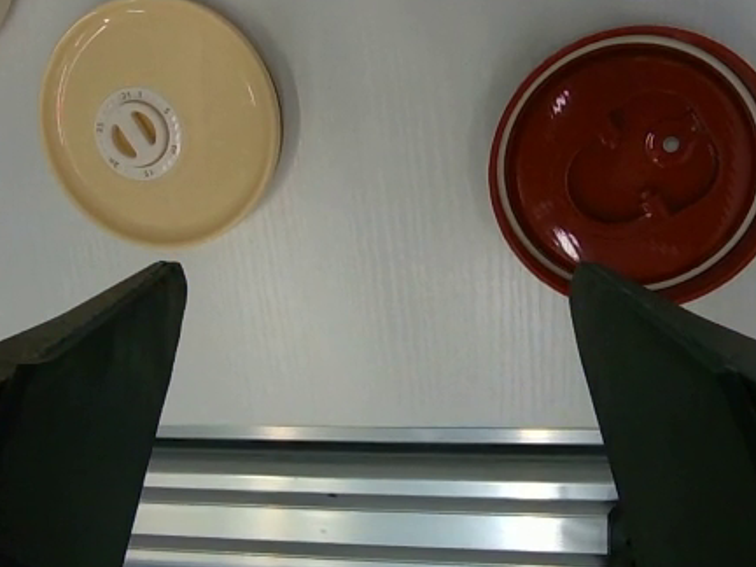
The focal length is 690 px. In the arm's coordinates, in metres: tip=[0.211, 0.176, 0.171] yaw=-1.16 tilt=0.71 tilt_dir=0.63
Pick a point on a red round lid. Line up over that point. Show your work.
Red round lid: pixel (639, 161)
Where the gripper would land: (447, 171)
Error right in the picture ≈ 0.080 m
Error up in the picture ≈ 0.006 m
Picture right, in the arm's axes = (cos(yaw), sin(yaw)) = (cos(-1.16), sin(-1.16)) = (0.399, -0.917)
Picture up, in the arm's axes = (-sin(yaw), cos(yaw)) = (0.917, 0.399)
Move = error right × picture right + error up × picture up = 0.080 × (0.399, -0.917) + 0.006 × (0.917, 0.399) = (0.037, -0.071) m
New position = tip + move = (0.211, 0.176) + (0.037, -0.071) = (0.248, 0.105) m
Length of the move = √(0.037² + (-0.071)²) = 0.080 m
Lined up before moving (within 0.02 m)? 0.080 ≥ 0.02, so no
